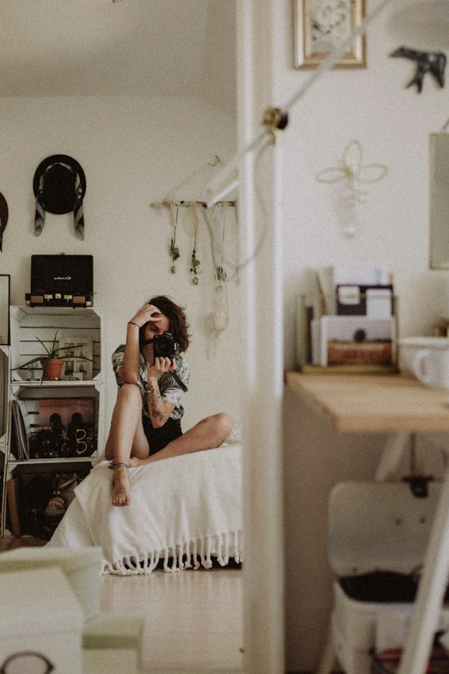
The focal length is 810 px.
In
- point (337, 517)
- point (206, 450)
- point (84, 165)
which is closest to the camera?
point (337, 517)

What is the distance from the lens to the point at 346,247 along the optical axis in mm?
2239

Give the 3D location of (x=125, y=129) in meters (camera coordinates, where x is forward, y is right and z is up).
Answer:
(3.71, -0.46, 0.96)

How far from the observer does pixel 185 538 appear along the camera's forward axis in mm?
2867

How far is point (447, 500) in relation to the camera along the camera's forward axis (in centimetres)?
156

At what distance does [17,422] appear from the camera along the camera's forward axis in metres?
3.39

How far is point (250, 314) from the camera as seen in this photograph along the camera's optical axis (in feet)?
7.25

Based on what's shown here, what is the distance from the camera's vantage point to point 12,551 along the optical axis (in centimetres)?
223

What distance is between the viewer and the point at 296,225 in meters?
2.23

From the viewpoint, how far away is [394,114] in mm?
2221

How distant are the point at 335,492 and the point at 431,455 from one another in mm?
347

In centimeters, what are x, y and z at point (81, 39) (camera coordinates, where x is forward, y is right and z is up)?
(309, -56, 116)

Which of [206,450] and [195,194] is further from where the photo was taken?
[195,194]

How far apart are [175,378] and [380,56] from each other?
182 cm

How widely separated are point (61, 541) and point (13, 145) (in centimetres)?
162

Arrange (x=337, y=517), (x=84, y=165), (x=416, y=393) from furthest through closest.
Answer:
(x=84, y=165) → (x=337, y=517) → (x=416, y=393)

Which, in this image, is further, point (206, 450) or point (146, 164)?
point (146, 164)

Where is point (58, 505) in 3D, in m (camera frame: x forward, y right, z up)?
(3.11, -0.63, -0.64)

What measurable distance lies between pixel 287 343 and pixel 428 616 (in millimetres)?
872

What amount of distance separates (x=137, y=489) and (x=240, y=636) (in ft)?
2.23

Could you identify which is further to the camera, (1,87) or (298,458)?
(1,87)

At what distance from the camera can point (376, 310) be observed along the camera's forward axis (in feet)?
7.07

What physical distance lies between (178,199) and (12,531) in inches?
73.9
